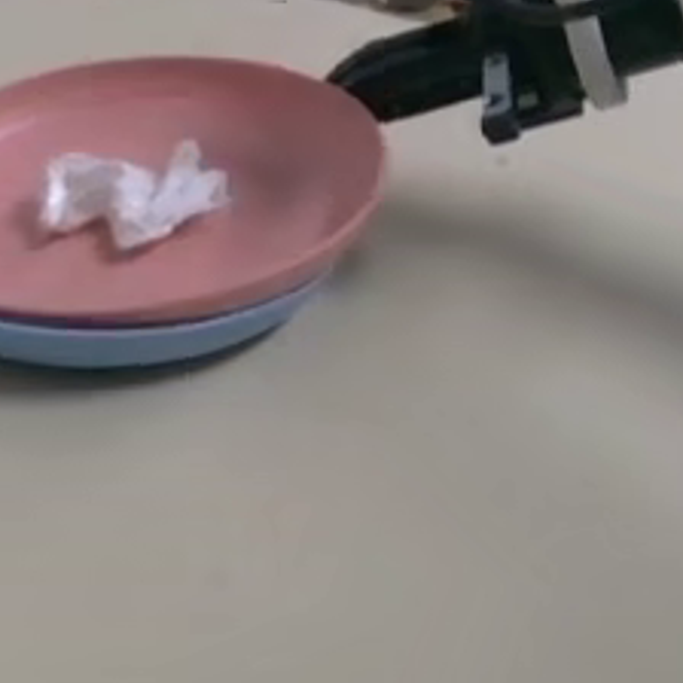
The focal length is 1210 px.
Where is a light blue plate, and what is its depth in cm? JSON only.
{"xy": [89, 349], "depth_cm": 37.8}
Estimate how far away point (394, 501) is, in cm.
33.5
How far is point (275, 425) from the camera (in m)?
0.364
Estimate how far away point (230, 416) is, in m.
0.368
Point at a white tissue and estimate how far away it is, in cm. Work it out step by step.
Position in the image: (138, 202)
Opposite edges: (39, 207), (227, 188)
Apparent span = √((227 − 39)² + (207 − 188)²) = 189 px
Real span ≈ 7.5 cm
Distance = focal length × real span ÷ apparent span = 1210 × 7.5 ÷ 189 = 48.0 cm
